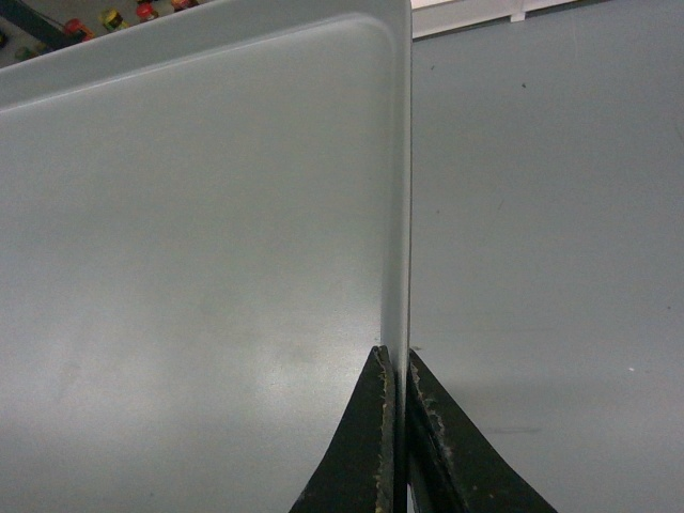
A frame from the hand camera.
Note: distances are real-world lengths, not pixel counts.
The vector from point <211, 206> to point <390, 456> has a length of 110 millimeters.
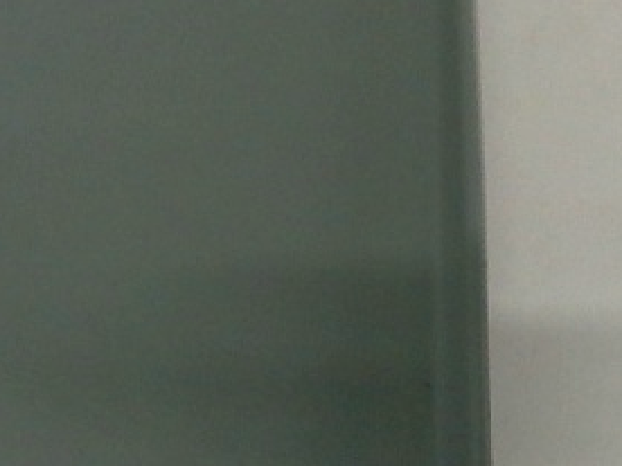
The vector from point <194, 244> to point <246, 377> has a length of 24 millimeters.
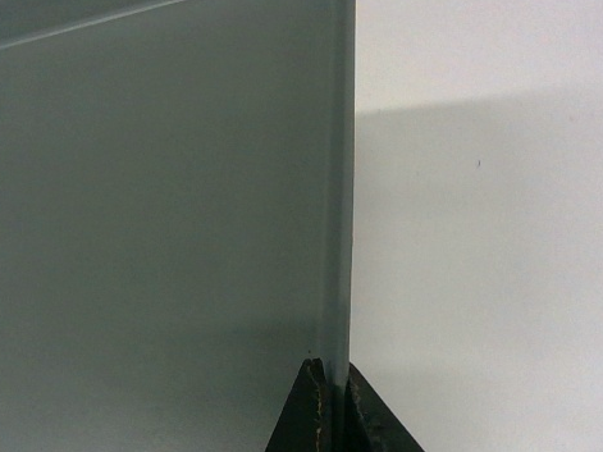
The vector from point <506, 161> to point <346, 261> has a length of 182 millimeters.
